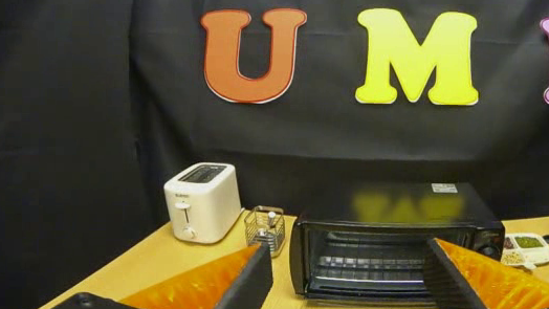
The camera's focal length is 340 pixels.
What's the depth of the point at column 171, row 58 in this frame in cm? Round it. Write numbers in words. ninety centimetres
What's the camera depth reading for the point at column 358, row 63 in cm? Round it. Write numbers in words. seventy-nine centimetres
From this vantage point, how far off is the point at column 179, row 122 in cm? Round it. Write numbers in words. ninety-four centimetres
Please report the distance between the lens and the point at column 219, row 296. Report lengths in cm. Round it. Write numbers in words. eleven centimetres
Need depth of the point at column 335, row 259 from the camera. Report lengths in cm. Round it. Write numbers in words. fifty-eight centimetres
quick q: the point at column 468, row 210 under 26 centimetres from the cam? no
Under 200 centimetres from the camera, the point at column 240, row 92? yes
